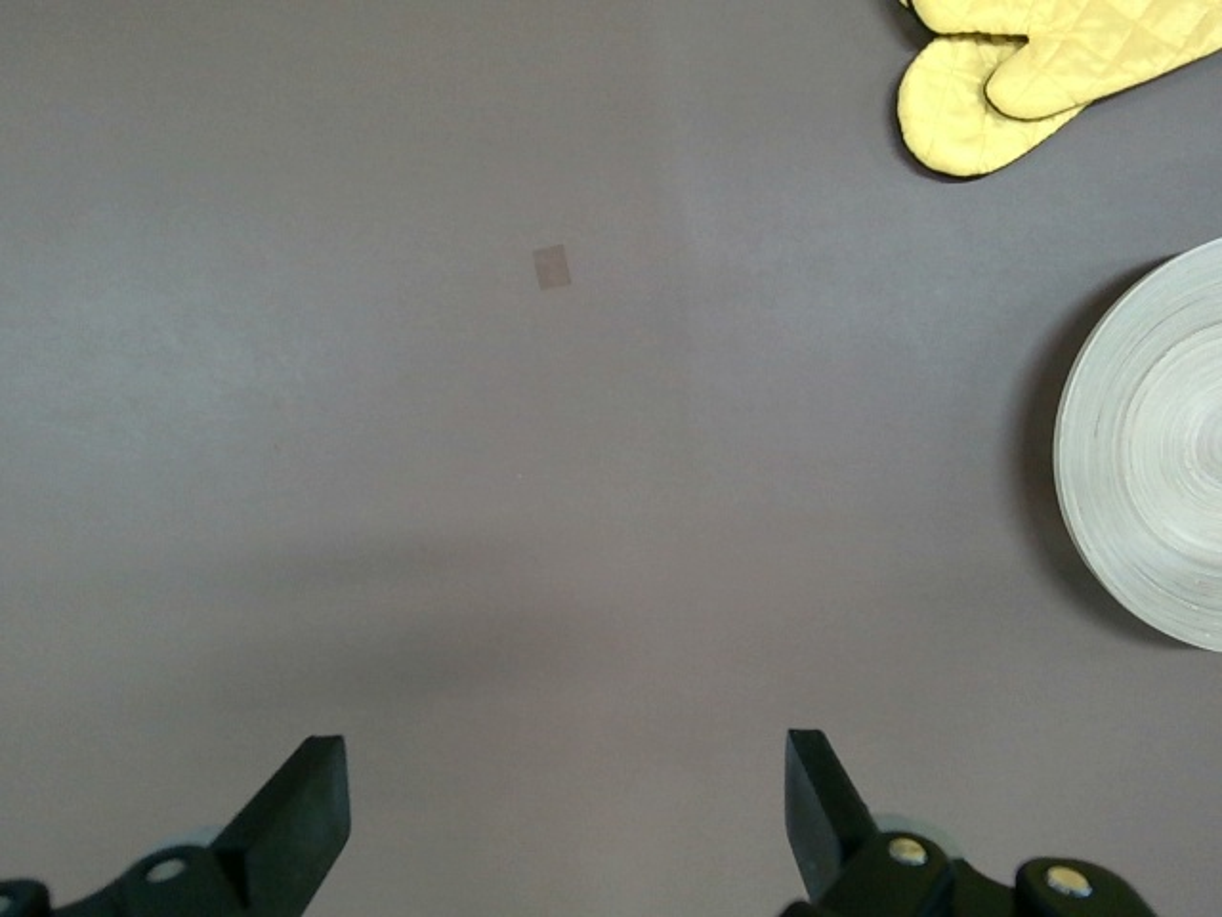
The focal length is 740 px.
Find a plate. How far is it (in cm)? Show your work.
Position in the image: (1138, 419)
Endpoints: (1137, 283), (1137, 616)
Apparent size = 616 - 283 = 333 px
Real size ≈ 23.4 cm
Depth = focal length × real size / apparent size = 740 × 23.4 / 333 = 52.0 cm
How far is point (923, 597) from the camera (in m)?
0.56
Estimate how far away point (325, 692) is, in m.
0.58
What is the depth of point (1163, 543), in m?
0.53
